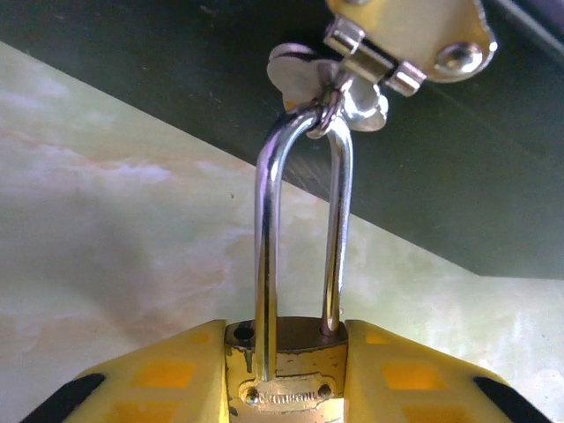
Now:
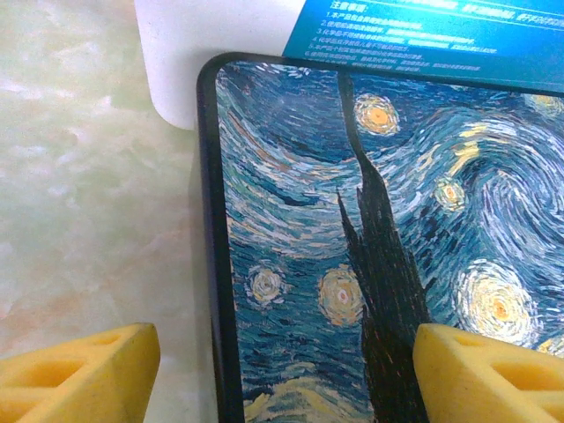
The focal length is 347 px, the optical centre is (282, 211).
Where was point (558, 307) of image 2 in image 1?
out of view
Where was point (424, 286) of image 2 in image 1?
out of view
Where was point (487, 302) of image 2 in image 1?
out of view
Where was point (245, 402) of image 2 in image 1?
out of view
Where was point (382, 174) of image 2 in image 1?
out of view
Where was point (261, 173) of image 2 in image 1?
out of view
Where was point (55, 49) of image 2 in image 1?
out of view
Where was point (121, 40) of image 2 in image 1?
out of view
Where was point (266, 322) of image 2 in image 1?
out of view
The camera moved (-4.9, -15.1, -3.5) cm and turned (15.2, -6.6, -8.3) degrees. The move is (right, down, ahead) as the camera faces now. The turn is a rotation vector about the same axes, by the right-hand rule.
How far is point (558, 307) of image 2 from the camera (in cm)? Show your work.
In image 1: out of view, so can't triangulate
Depth by eye: about 11.7 cm
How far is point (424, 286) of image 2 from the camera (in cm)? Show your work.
In image 1: out of view, so can't triangulate
Depth by eye: about 10.5 cm
